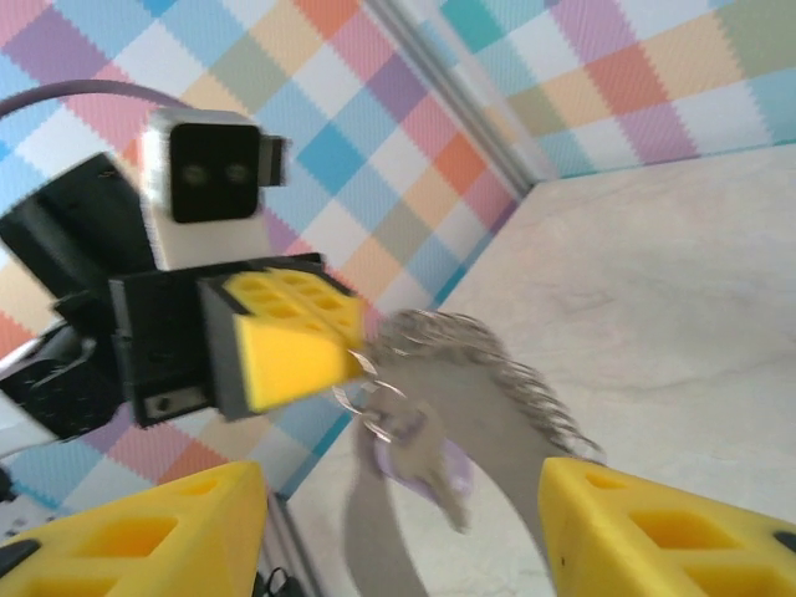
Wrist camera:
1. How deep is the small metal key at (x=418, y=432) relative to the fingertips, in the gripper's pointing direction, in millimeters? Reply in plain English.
The axial distance from the jaws to the small metal key at (x=418, y=432) is 56 mm.
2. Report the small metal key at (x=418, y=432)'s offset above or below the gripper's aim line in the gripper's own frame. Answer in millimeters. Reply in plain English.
The TCP, moving up or down in the gripper's frame to center on the small metal key at (x=418, y=432), needs to go 36 mm down.
